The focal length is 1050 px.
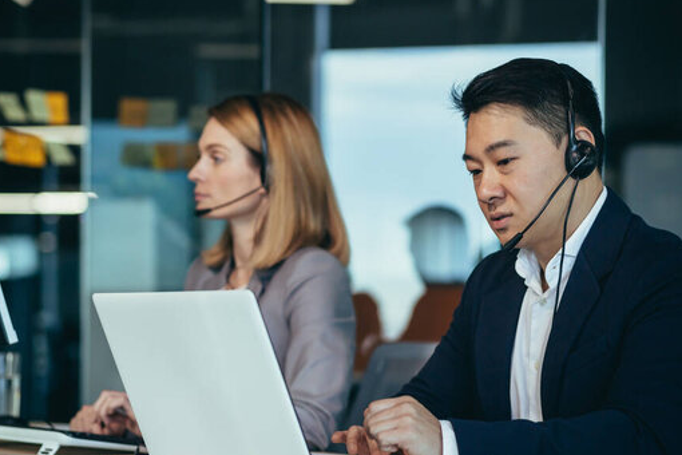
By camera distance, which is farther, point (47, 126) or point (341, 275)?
point (47, 126)

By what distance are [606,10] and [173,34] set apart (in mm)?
1849

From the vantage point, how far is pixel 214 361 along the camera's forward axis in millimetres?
1417

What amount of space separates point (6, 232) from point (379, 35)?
181cm

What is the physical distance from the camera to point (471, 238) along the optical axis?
4307 millimetres

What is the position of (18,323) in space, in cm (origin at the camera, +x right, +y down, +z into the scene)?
(-140, 42, 455)

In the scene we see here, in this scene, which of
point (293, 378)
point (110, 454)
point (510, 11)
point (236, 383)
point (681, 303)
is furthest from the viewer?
point (510, 11)

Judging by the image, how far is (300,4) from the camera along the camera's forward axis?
4.57 meters

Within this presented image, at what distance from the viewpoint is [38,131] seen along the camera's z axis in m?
4.58

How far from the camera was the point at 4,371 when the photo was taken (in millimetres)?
2421

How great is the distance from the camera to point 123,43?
15.2 feet

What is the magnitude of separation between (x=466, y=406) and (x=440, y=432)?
537 millimetres

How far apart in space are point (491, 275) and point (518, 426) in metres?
0.56

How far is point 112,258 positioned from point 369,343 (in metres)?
1.19

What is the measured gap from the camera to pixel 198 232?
4583mm

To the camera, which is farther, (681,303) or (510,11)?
(510,11)

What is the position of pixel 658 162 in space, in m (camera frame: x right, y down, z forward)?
(1.21, -0.25, 4.02)

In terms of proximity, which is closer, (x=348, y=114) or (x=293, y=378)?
(x=293, y=378)

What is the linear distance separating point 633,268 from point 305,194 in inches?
44.1

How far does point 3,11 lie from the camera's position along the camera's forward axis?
4.59 meters

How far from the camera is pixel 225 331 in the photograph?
138 centimetres

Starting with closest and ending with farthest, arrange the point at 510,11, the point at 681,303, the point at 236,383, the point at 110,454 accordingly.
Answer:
the point at 236,383 → the point at 681,303 → the point at 110,454 → the point at 510,11

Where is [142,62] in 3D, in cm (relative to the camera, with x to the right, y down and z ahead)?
(-88, -73, 465)
